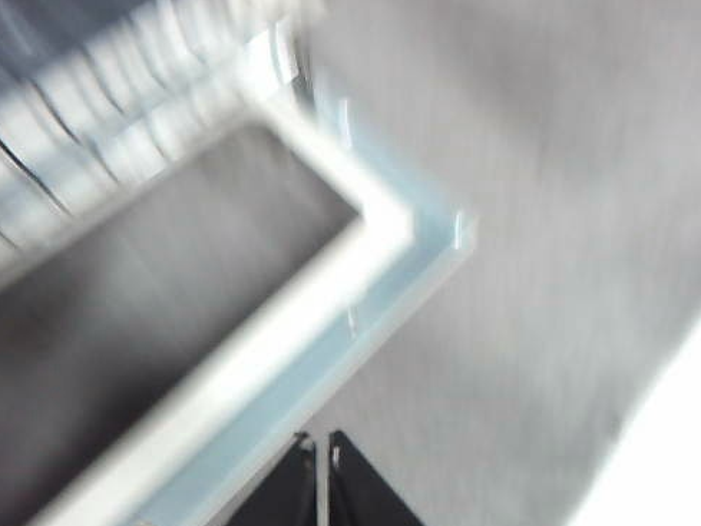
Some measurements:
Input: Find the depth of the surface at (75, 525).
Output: Approximately 0.226 m
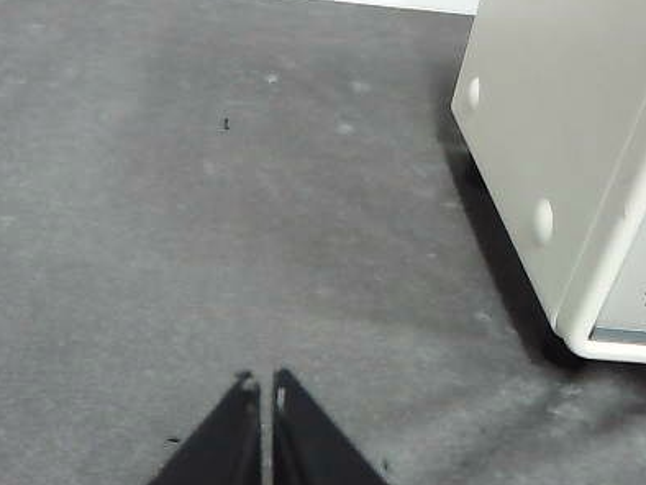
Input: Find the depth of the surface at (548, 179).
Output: Approximately 0.304 m
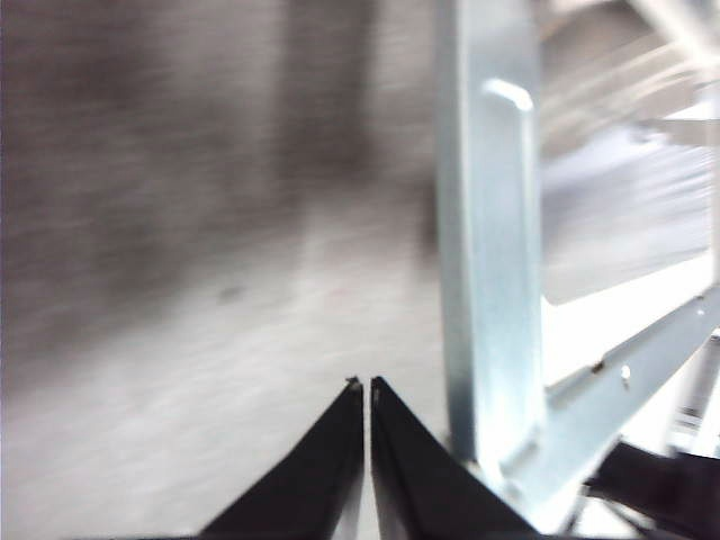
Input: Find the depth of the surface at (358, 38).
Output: Approximately 0.145 m
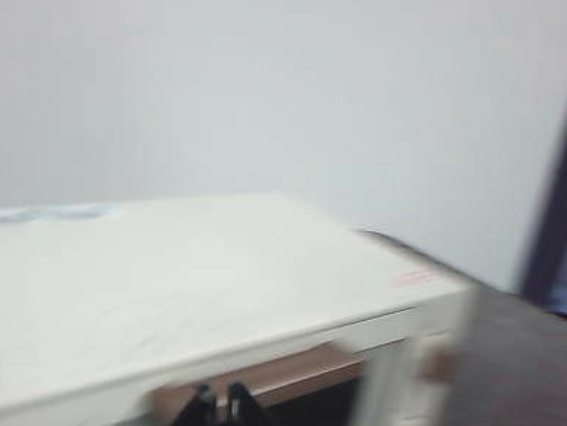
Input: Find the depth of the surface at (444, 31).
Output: Approximately 1.173 m
